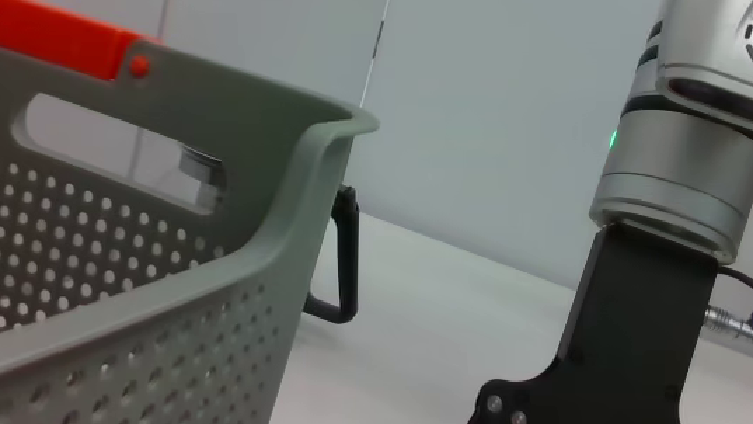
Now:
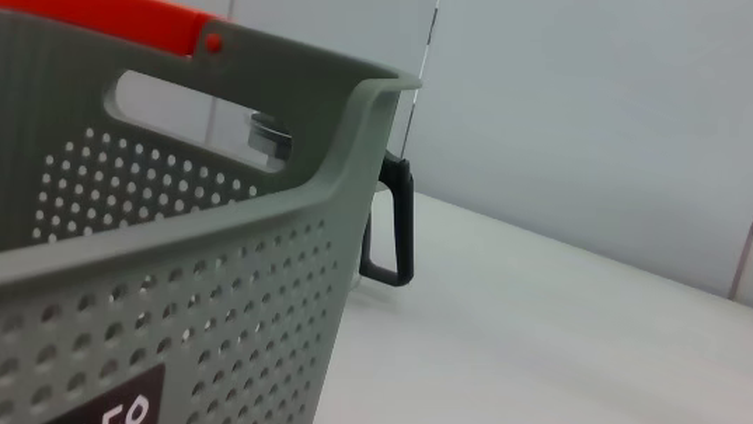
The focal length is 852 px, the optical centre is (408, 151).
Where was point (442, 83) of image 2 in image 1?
[387, 99]
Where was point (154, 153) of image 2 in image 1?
[69, 188]
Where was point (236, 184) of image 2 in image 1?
[162, 226]
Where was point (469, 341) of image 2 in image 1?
[415, 384]
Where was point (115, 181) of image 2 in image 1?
[23, 218]
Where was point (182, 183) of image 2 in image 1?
[101, 222]
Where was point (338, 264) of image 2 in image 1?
[278, 330]
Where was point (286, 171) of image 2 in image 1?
[221, 217]
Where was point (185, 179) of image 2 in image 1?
[104, 218]
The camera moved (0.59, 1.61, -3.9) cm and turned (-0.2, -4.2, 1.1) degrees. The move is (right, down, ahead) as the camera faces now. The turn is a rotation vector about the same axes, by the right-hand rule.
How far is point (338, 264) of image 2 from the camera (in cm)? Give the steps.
In image 1: (278, 330)
Lens distortion: small
Without the rotation = (278, 330) rotated by (0.2, 4.2, -1.1) degrees = (345, 327)
Shift in y = 327 - 264 = 63 px
Pixels from centre = 327 - 151 = 176 px
Depth = (focal length * move down - pixels from centre * move ahead) / shift = (852 * 1.61 - 176 * (-3.9)) / 63 = (1371.72 - (-686.4)) / 63 = 2058.12 / 63 = 32.7 cm
